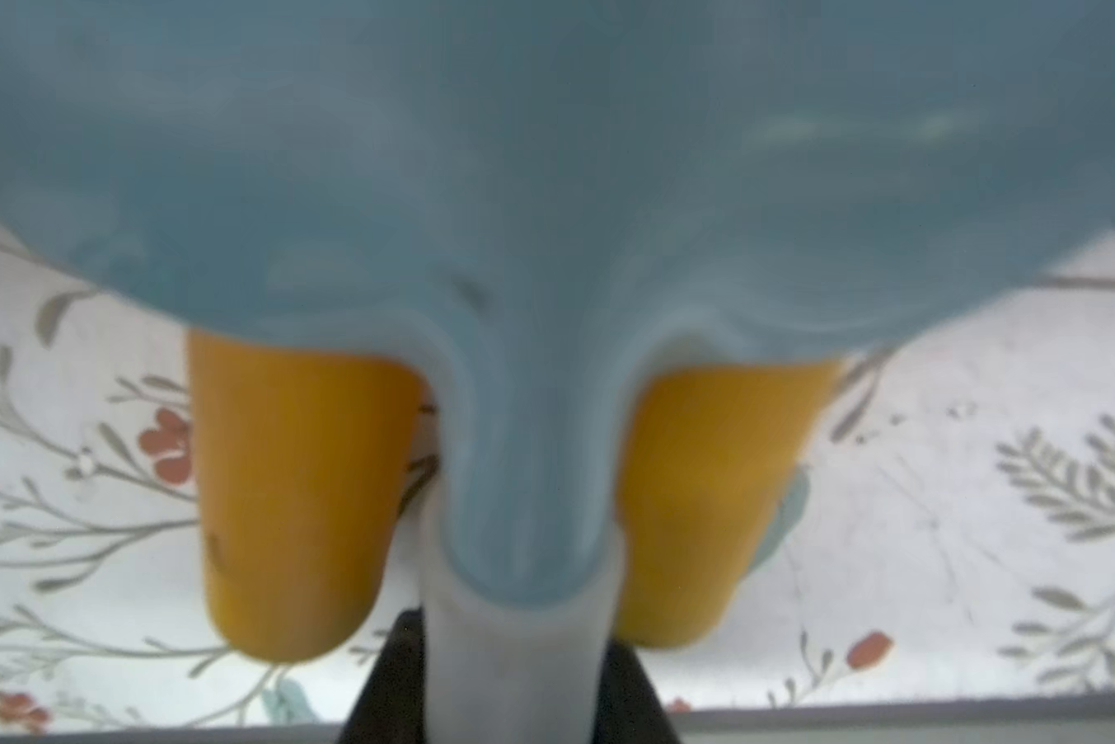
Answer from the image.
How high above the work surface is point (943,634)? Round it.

0 inches

